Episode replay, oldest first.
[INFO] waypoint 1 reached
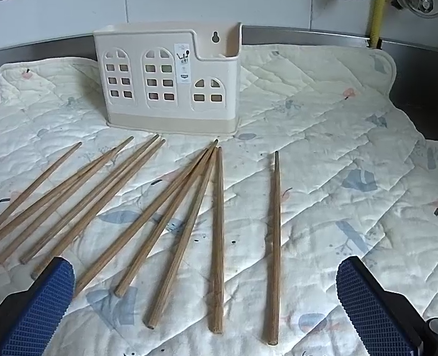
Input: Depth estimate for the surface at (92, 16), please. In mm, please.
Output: 516
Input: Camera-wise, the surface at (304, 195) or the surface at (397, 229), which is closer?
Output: surface at (397, 229)
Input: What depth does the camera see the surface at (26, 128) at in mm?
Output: 460
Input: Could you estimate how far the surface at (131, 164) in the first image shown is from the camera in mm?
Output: 371
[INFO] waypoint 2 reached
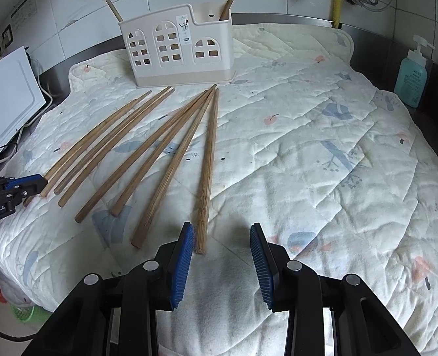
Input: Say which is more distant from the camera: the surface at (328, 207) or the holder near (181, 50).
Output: holder near (181, 50)
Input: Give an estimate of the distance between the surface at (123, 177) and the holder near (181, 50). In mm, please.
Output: 225
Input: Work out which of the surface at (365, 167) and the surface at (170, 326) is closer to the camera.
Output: surface at (170, 326)
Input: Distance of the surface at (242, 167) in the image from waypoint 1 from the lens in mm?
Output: 366
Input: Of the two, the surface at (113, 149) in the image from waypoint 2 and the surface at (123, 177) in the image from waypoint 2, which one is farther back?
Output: surface at (113, 149) in the image from waypoint 2
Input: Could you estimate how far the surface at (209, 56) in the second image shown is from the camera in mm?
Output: 277
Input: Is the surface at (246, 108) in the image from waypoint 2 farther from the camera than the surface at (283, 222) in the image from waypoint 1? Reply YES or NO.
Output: NO.
